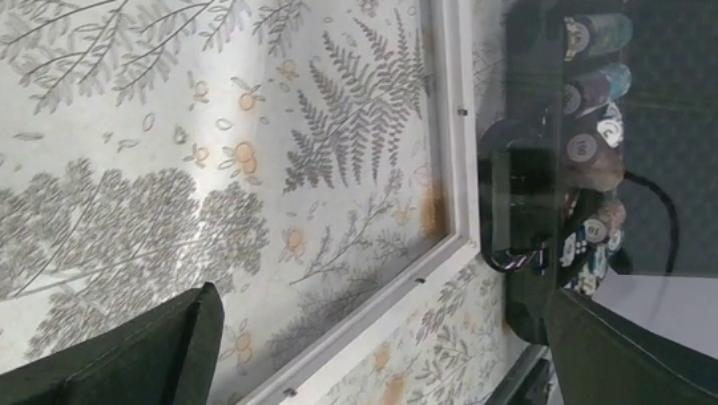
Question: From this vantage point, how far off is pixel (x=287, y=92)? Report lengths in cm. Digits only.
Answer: 29.9

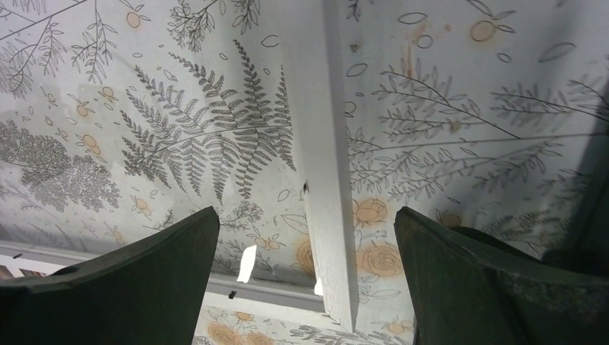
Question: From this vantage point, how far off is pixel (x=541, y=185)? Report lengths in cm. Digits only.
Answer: 14.9

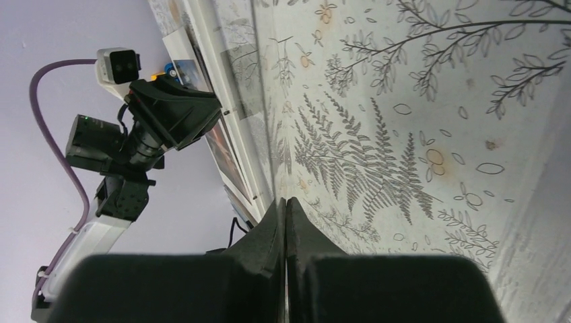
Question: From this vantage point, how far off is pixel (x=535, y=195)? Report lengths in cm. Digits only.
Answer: 10.1

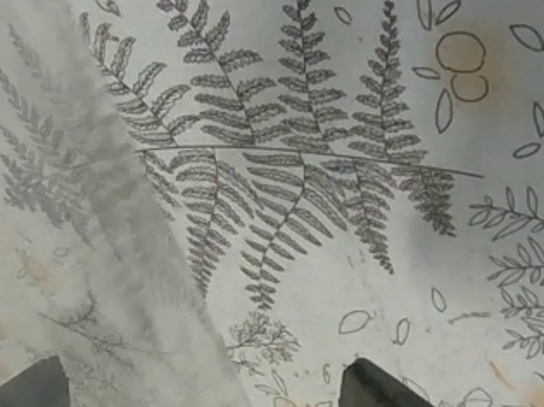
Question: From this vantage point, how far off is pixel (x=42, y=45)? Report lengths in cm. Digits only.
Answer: 19.9

